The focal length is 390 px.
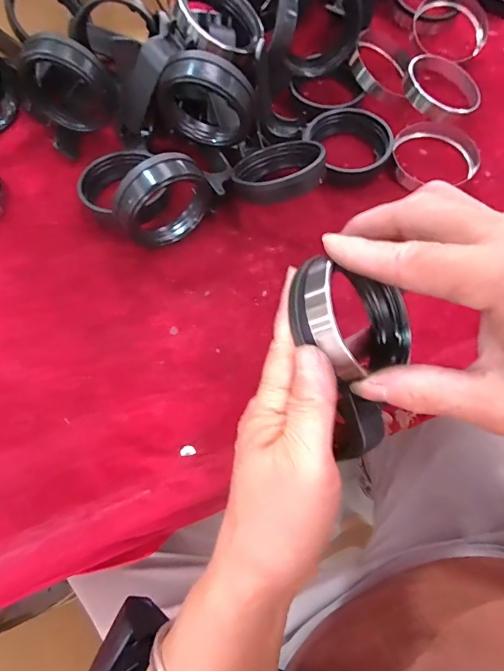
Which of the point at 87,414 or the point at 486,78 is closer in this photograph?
the point at 87,414

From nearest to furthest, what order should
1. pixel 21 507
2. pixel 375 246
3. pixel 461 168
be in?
pixel 375 246, pixel 21 507, pixel 461 168

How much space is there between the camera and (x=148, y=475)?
0.800 ft

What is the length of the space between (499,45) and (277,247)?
0.341 metres

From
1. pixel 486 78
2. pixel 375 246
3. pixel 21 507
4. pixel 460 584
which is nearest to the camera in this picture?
pixel 375 246

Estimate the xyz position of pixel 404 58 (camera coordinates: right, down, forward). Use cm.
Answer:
(14.6, -26.6, 37.5)

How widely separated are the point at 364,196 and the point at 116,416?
0.860 ft

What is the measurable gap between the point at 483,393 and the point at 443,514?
27.7 cm

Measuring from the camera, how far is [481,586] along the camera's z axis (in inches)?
10.55

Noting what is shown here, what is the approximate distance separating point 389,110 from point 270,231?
16.8cm

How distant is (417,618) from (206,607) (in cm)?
18.4

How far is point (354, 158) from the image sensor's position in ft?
1.128

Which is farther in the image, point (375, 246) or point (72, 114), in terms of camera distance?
point (72, 114)

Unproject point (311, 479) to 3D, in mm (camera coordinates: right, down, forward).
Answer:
(23, 55, 146)

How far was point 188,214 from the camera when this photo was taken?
29.6cm

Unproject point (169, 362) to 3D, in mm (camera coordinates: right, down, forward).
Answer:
(-58, 19, 273)

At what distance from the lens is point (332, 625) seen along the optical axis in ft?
0.945

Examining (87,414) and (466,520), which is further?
(466,520)

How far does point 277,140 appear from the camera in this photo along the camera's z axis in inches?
12.94

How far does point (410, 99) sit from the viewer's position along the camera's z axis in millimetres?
351

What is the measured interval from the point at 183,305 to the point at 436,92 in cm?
32.8

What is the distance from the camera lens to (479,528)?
1.136 ft

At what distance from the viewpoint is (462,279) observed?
141 millimetres
